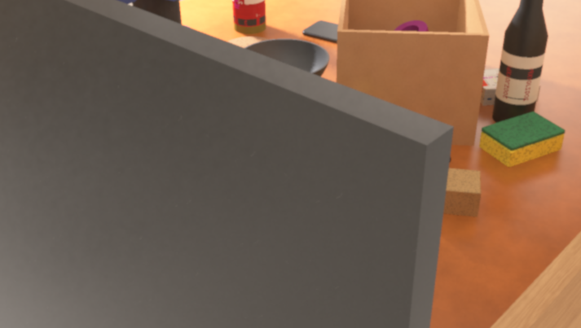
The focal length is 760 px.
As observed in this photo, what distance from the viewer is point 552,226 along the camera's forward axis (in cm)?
92.4

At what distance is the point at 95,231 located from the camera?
1.823 ft

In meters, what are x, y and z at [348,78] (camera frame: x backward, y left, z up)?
(-1.049, -0.080, 0.119)

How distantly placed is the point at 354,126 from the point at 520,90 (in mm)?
829

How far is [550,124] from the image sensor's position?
1.070 m

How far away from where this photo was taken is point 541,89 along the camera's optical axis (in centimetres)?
123.0

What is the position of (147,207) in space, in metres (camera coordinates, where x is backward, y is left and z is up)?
(-0.486, 0.092, -0.028)

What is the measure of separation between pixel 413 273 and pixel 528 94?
0.824 meters

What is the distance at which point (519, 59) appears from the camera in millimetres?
1069

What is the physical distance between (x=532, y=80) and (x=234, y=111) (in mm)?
805

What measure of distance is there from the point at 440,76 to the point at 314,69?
0.289 meters

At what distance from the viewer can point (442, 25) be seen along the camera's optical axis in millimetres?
1301

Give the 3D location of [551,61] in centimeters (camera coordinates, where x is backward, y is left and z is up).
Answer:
(-132.1, -45.5, 17.9)

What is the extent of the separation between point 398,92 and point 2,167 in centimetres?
58.5

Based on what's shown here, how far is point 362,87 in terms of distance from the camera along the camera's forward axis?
1.054 m

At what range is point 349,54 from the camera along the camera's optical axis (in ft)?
3.377

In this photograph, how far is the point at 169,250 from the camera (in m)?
0.489

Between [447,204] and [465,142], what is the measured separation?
175 millimetres
